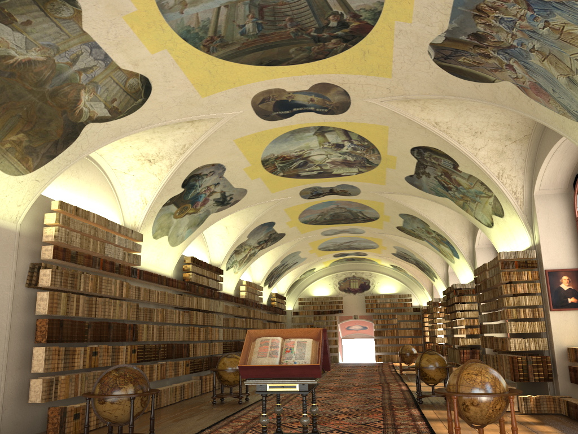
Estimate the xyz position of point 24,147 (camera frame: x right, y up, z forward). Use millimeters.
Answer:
(-4996, 1495, 9454)

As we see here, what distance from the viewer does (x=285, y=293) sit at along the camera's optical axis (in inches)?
1475

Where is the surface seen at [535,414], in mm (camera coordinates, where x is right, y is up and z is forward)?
(5650, -4285, 11451)

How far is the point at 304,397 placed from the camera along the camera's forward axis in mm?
7659

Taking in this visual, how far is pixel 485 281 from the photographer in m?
14.5

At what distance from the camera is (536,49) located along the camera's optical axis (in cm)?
780

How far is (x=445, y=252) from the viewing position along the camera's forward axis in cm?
2298

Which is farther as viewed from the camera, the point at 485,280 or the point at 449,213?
the point at 449,213

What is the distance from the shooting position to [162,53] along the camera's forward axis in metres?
9.52

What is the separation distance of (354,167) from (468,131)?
5.20 meters

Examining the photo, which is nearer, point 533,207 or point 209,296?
point 533,207

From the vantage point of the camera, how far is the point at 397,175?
16.8 m

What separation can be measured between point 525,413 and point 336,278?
27.3 meters

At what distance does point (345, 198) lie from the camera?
20848mm

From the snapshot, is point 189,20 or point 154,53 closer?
point 189,20

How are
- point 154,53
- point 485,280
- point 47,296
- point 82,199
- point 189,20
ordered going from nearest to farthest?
point 189,20, point 154,53, point 47,296, point 82,199, point 485,280

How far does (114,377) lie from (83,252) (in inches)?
156

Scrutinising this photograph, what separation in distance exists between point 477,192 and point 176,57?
30.1ft

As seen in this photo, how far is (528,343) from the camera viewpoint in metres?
12.0

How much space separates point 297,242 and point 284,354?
2038 centimetres

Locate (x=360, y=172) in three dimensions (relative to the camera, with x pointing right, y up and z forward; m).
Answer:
(2.48, 1.89, 17.41)

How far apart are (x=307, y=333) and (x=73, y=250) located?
21.0ft

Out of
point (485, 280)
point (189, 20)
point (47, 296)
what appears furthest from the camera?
point (485, 280)
